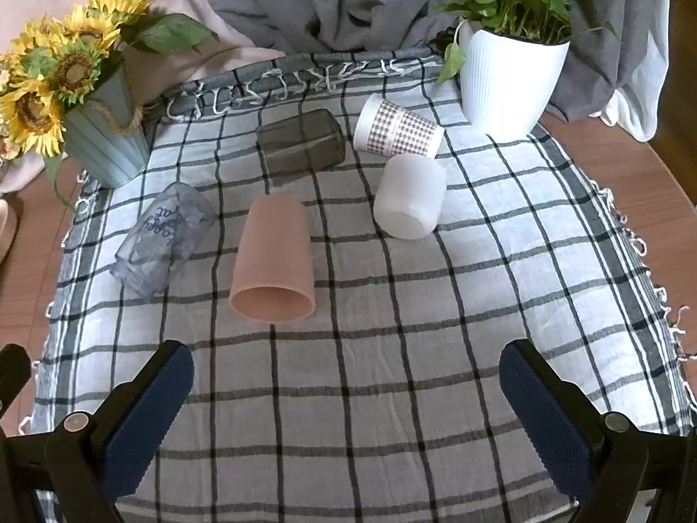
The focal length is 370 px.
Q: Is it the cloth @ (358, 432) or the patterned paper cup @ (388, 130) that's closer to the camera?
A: cloth
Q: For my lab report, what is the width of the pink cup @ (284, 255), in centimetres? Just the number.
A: 6.6
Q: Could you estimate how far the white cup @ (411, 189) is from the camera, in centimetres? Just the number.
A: 34.4
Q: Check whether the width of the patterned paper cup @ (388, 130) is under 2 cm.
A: Nope.
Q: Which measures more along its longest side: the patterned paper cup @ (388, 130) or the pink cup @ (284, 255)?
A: pink cup
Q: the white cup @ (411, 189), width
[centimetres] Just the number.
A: 6.3
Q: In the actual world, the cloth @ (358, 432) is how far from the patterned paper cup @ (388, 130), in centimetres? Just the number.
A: 31.0
